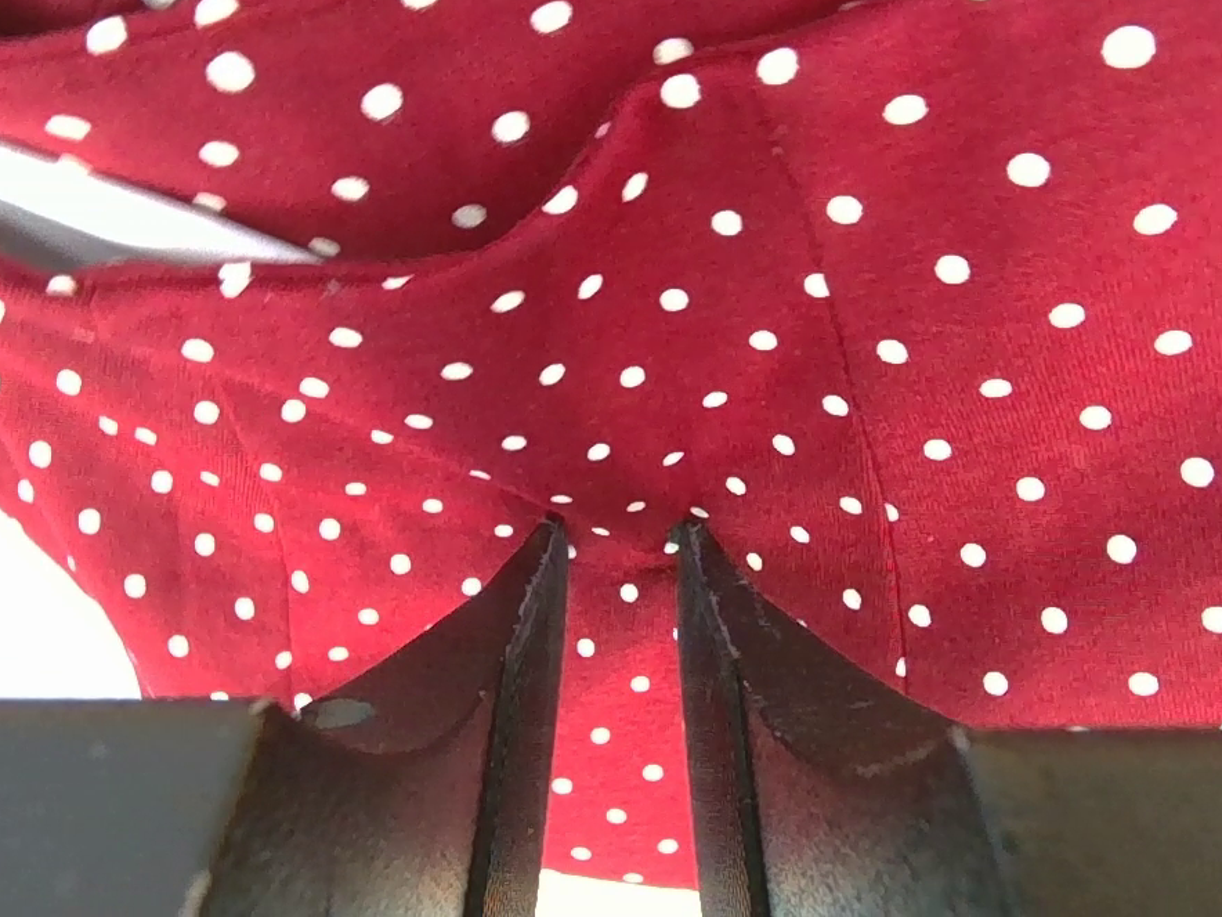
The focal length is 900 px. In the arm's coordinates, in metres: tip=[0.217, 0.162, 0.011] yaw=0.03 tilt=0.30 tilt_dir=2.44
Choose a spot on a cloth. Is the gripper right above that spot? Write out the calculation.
Cloth: at (962, 278)
Going straight down, the gripper lands at: (623, 542)
Error right in the image ~ 0.044 m
Error up in the image ~ 0.050 m
Image right, in the arm's axes = (cos(yaw), sin(yaw)) = (cos(0.03), sin(0.03)) = (1.000, 0.030)
Image up, in the arm's axes = (-sin(yaw), cos(yaw)) = (-0.030, 1.000)
Move = error right * image right + error up * image up = 0.044 * (1.000, 0.030) + 0.050 * (-0.030, 1.000) = (0.042, 0.051) m
Goal = tip + move = (0.217, 0.162) + (0.042, 0.051) = (0.259, 0.213) m
Distance to move = sqrt(0.042**2 + 0.051**2) = 0.066 m
Lined up (within 0.02 m)? 0.066 >= 0.02, so no
